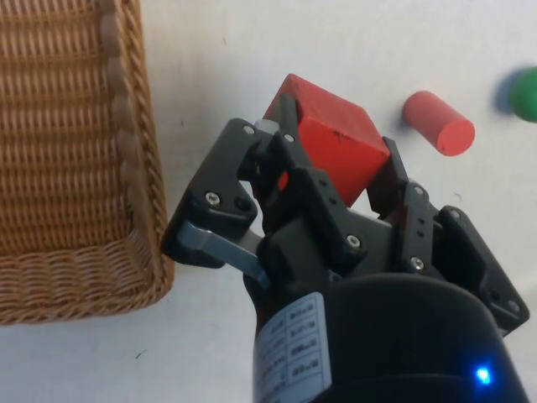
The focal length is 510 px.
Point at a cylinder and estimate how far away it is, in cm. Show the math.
Position in the image: (438, 123)
Edge pixels: (425, 137), (451, 108)
Apparent size = sqrt((451 - 425)**2 + (137 - 108)**2) = 39 px
Physical size ~ 2.7 cm
Depth = focal length * physical size / apparent size = 510 * 2.7 / 39 = 35.3 cm
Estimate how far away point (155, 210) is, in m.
0.35
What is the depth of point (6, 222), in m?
0.39
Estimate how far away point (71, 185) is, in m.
0.38
